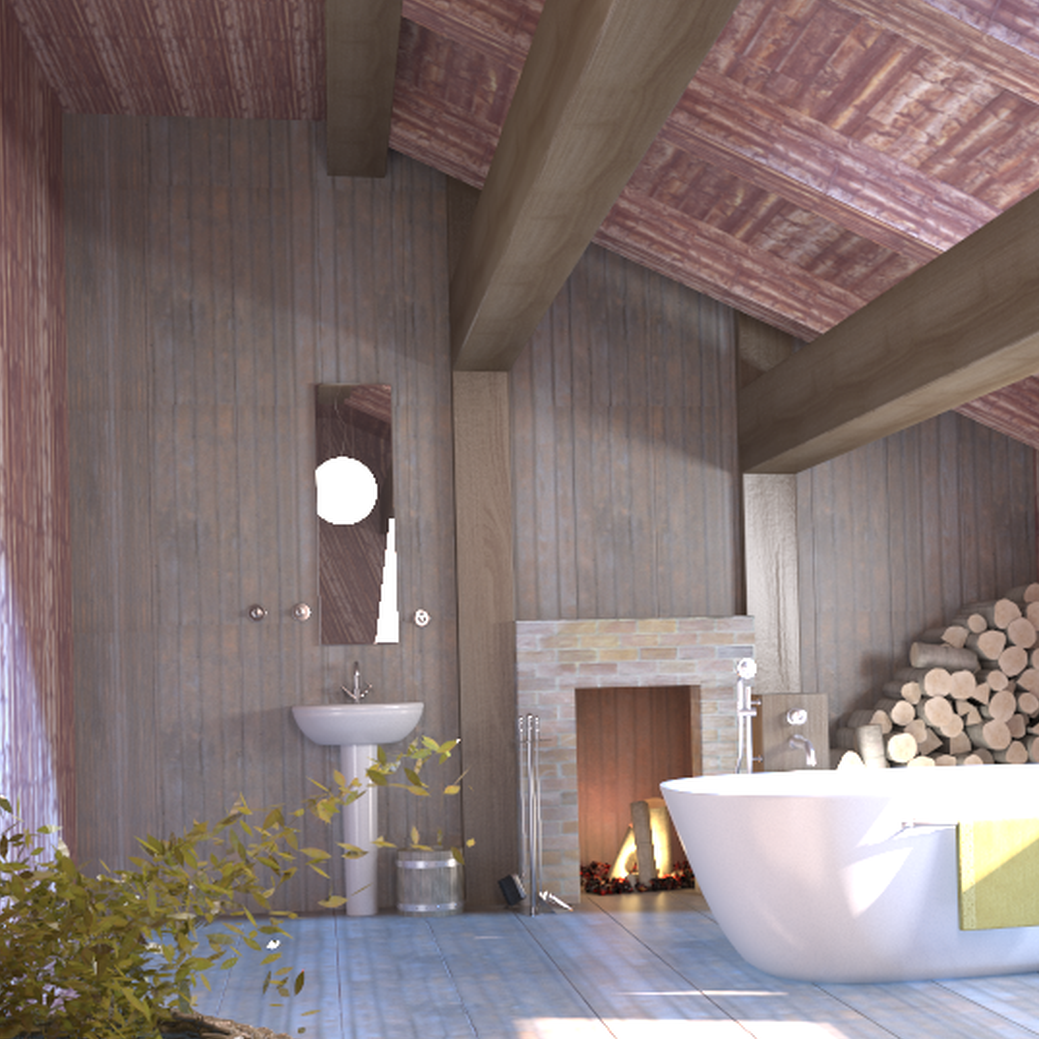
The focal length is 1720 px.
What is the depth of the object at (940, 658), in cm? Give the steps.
Endpoints: (909, 653), (979, 662)
True span ≈ 33.3 cm
Apparent span = √((979 - 909)² + (662 - 653)²) = 71 px
Depth = focal length · true span / apparent span = 1720 · 33.3 / 71 = 806.7 cm
